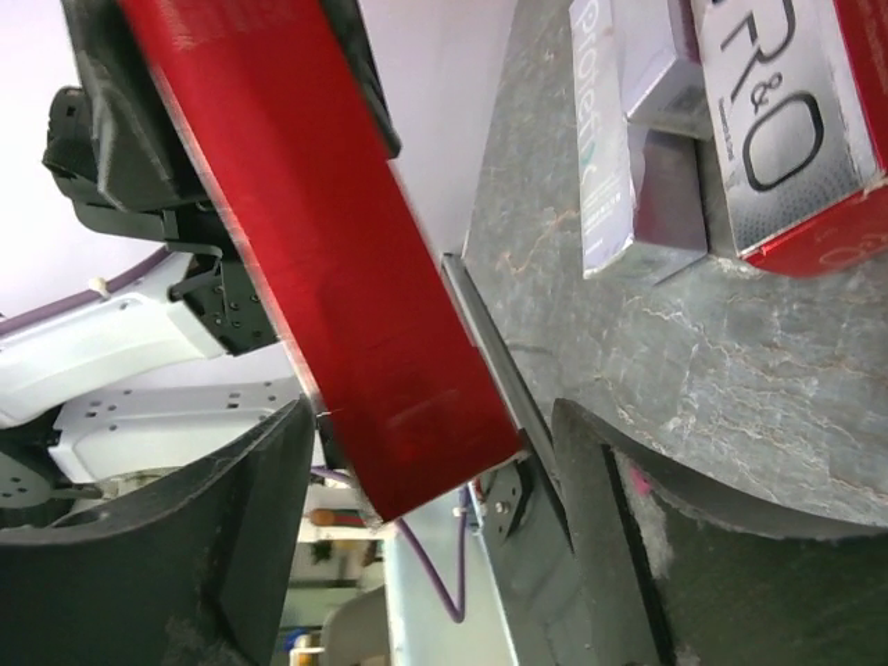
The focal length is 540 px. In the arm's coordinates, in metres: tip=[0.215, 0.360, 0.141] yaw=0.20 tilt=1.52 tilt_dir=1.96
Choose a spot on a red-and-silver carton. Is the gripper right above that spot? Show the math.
Red-and-silver carton: pixel (794, 68)
Going straight down, the gripper lands at: (806, 445)
Error right in the picture ≈ 0.071 m (as if seen from straight overhead; perspective puts the point's pixel left of the landing spot)
Error up in the picture ≈ 0.083 m
Picture right, in the arm's axes = (cos(yaw), sin(yaw)) = (cos(0.20), sin(0.20)) = (0.980, 0.199)
Picture up, in the arm's axes = (-sin(yaw), cos(yaw)) = (-0.199, 0.980)
Move = error right × picture right + error up × picture up = 0.071 × (0.980, 0.199) + 0.083 × (-0.199, 0.980) = (0.053, 0.095) m
Target = tip + move = (0.215, 0.360) + (0.053, 0.095) = (0.268, 0.455) m
Length of the move = √(0.053² + 0.095²) = 0.109 m
Lined up (within 0.02 m)? 0.109 ≥ 0.02, so no
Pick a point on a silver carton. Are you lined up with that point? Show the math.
Silver carton: pixel (640, 186)
Going straight down, the gripper lands at: (806, 445)
Error right in the picture ≈ -0.006 m
Error up in the picture ≈ 0.113 m
Picture right, in the arm's axes = (cos(yaw), sin(yaw)) = (cos(0.20), sin(0.20)) = (0.980, 0.199)
Picture up, in the arm's axes = (-sin(yaw), cos(yaw)) = (-0.199, 0.980)
Move = error right × picture right + error up × picture up = -0.006 × (0.980, 0.199) + 0.113 × (-0.199, 0.980) = (-0.028, 0.110) m
Target = tip + move = (0.215, 0.360) + (-0.028, 0.110) = (0.187, 0.470) m
Length of the move = √((-0.028)² + 0.110²) = 0.114 m
Lined up (within 0.02 m)? 0.114 ≥ 0.02, so no
